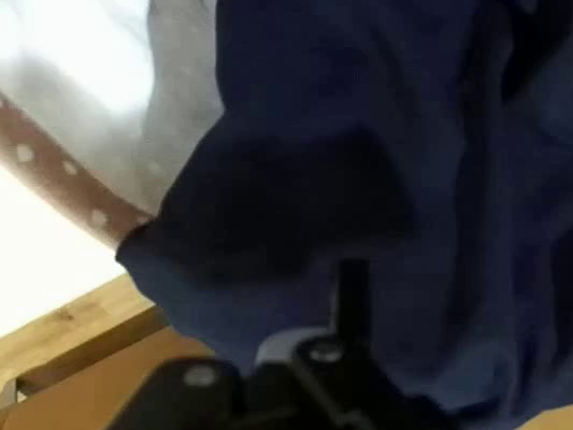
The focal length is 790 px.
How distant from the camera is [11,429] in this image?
61.44 inches

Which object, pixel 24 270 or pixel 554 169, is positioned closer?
pixel 554 169

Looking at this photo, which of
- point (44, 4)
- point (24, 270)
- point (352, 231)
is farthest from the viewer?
point (24, 270)

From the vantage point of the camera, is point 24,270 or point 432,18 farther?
point 24,270

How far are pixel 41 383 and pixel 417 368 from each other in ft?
5.22

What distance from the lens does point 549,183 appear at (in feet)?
0.79

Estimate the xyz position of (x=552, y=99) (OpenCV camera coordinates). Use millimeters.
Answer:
(82, -36, 238)

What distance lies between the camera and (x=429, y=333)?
219 mm

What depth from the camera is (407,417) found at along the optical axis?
3.81 inches

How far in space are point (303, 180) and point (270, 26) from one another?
0.05m

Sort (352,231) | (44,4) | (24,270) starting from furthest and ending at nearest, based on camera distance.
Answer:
(24,270) → (44,4) → (352,231)

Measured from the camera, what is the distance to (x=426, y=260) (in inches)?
8.87

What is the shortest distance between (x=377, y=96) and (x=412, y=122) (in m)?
0.01

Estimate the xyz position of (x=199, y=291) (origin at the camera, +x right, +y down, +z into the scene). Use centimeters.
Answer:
(-2.3, 2.1, 21.9)

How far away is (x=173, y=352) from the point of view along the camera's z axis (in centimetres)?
135.8

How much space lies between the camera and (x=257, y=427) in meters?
0.12

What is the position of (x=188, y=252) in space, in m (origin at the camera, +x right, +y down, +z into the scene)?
(-0.027, 0.010, 0.224)

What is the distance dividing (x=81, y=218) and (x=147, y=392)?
4.91 inches

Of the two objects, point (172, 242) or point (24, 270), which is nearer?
point (172, 242)

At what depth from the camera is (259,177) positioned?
231 mm

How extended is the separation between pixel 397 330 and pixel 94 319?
1.47 meters

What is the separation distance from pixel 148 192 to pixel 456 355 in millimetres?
105

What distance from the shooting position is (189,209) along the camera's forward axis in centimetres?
23.1
